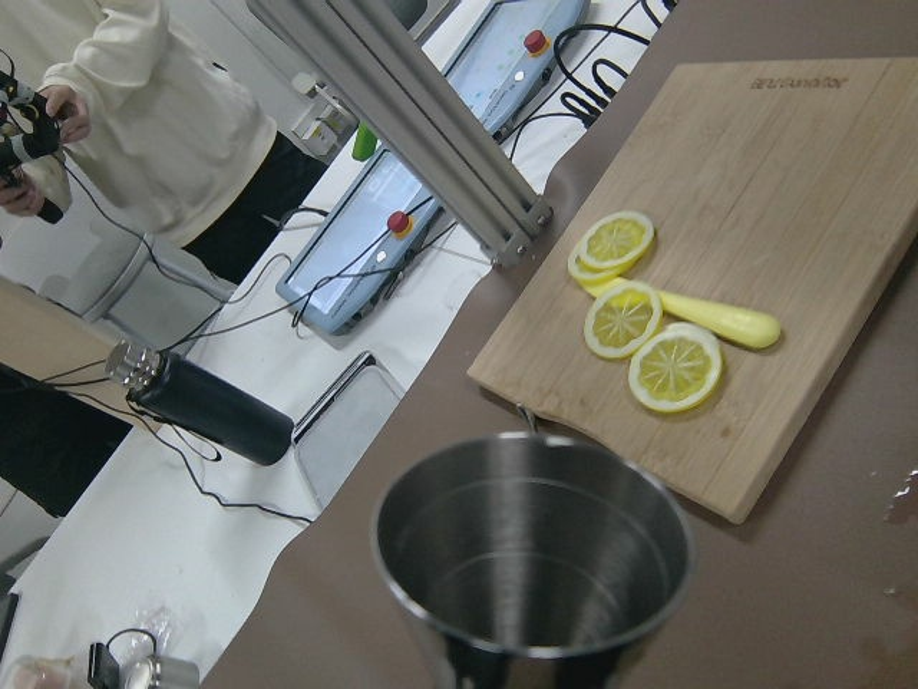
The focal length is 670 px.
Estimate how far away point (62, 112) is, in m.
1.136
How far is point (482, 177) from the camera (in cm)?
53.7
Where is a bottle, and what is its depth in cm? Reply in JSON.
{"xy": [174, 388], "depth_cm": 73.7}
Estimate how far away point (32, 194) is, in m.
1.175
